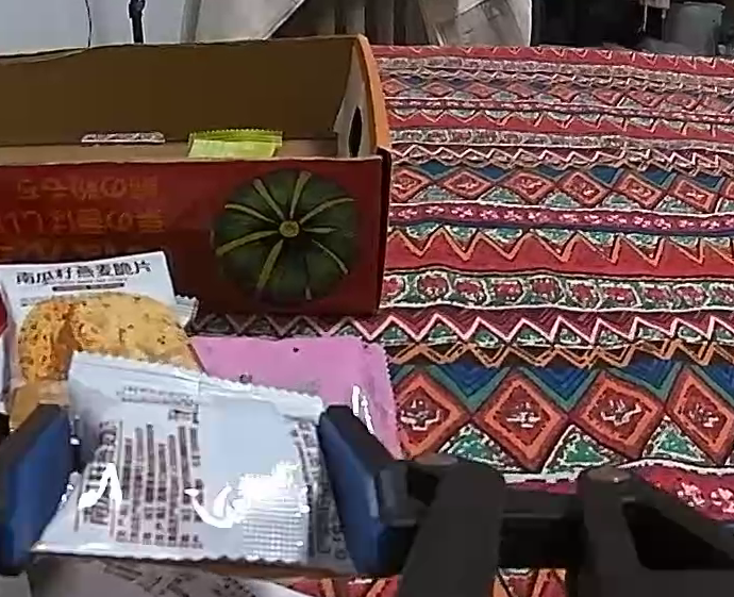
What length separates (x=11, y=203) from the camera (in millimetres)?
295

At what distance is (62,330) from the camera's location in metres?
0.235

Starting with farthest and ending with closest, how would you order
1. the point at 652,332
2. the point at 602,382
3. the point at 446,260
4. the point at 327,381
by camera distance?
the point at 446,260, the point at 652,332, the point at 602,382, the point at 327,381

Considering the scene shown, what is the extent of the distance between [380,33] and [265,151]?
3.041 feet

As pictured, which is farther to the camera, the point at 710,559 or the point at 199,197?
the point at 199,197

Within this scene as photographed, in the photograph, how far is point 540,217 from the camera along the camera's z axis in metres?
0.418

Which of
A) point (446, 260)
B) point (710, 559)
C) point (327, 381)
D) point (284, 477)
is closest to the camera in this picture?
point (710, 559)

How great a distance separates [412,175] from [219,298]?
0.185 m

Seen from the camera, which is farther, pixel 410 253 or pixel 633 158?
pixel 633 158

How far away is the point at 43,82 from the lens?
0.491 meters

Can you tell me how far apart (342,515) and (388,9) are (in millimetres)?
1268

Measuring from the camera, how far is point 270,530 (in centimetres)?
11.6

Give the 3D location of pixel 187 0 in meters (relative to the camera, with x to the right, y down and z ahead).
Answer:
(-0.301, -0.520, 1.287)

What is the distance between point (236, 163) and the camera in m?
0.291

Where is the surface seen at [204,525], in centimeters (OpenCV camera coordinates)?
(-2.3, 3.4, 11.4)

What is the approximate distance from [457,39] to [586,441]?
109.6 centimetres

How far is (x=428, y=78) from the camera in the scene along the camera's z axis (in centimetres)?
66.9

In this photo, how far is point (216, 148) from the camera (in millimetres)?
441

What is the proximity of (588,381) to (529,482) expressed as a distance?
64 mm

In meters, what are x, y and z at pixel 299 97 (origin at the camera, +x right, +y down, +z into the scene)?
(-0.042, -0.131, 0.506)

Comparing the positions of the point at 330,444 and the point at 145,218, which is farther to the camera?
the point at 145,218

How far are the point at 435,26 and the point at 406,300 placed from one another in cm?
100.9

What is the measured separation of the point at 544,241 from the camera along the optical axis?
15.59 inches
